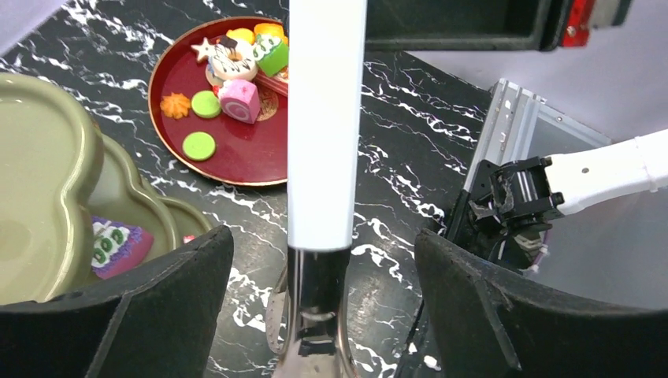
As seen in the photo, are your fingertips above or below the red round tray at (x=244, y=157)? below
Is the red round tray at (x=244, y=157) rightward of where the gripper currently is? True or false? false
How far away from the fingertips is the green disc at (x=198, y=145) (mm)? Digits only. 389
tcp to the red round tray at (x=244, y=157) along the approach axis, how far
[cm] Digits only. 27.5
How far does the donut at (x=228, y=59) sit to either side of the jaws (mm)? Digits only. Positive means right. -137
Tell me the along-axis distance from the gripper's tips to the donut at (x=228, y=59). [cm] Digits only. 36.7
